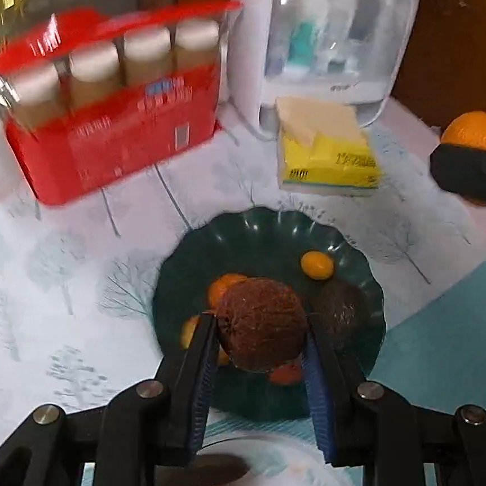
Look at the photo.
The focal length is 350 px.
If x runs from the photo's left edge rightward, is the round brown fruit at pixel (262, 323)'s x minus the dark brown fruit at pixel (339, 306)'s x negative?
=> yes
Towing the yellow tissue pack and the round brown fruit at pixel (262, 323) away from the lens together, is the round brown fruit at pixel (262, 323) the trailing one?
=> yes
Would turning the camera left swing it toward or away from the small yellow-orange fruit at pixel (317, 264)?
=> away from
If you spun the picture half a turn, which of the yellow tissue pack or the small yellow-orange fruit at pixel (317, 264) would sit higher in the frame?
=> the small yellow-orange fruit
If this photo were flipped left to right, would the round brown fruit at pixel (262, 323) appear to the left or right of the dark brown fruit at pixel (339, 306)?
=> right
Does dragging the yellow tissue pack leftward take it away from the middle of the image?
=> no
